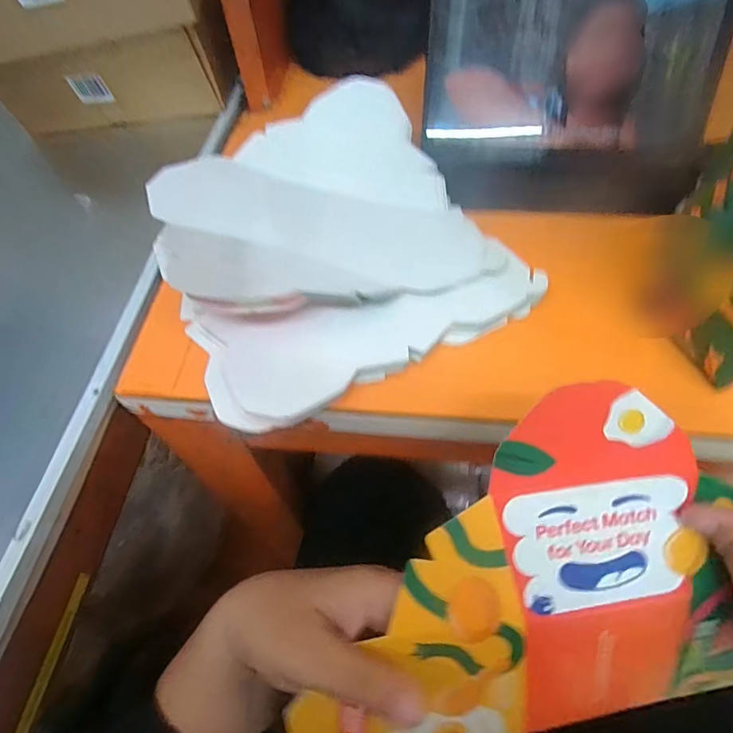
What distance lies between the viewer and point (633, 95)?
410 millimetres

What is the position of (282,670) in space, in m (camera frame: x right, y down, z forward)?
(-0.038, 0.136, 0.204)

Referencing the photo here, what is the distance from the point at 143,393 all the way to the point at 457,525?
245mm

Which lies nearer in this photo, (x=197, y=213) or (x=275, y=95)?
(x=197, y=213)

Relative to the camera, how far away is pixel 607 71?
1.324ft

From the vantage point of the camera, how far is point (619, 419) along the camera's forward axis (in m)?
0.213

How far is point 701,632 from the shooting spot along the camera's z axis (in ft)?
0.786

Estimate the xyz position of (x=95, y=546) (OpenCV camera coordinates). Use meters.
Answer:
(-0.204, 0.136, 0.344)

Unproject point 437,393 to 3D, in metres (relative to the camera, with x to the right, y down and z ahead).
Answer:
(0.054, 0.020, 0.346)

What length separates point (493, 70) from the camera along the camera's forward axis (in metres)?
0.421

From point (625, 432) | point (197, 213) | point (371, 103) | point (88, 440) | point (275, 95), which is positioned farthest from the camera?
point (275, 95)

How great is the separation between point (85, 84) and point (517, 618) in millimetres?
630

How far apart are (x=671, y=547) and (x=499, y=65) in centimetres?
41.4

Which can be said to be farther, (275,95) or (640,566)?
(275,95)

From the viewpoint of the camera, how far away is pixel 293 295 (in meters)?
0.320

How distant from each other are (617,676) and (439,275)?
0.910 feet

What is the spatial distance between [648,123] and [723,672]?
0.436 metres

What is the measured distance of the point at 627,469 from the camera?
220 millimetres

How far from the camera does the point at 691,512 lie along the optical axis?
22.1cm

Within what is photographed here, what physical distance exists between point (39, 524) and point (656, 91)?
599mm

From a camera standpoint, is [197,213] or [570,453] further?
[197,213]

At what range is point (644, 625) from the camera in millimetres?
229

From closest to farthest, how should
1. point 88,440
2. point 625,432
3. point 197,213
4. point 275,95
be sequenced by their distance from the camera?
1. point 625,432
2. point 88,440
3. point 197,213
4. point 275,95
